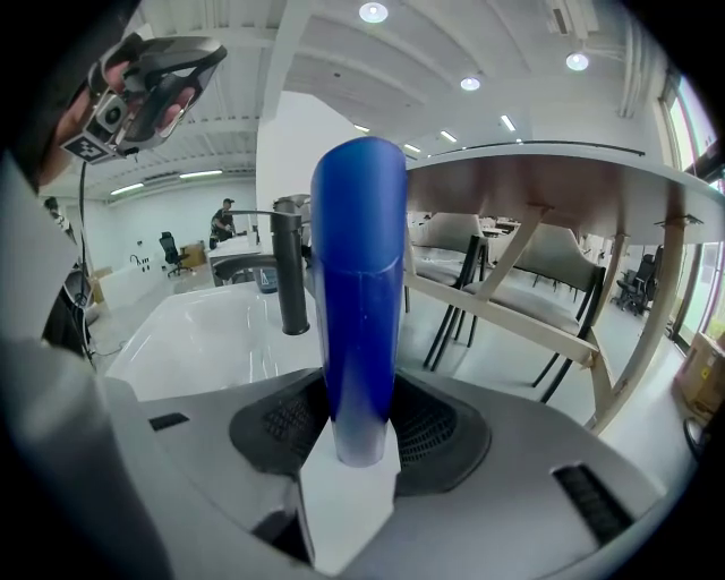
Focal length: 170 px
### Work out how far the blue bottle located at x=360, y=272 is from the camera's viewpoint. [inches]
About 2.1 inches from the camera.

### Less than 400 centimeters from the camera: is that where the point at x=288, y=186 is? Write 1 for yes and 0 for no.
1

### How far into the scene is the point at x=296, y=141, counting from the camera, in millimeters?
Estimated at 2349 millimeters.

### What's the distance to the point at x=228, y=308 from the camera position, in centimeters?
That's 31.5 centimeters.

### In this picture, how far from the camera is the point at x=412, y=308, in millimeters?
Around 1310 millimeters.

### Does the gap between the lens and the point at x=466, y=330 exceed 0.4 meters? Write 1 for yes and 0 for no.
1

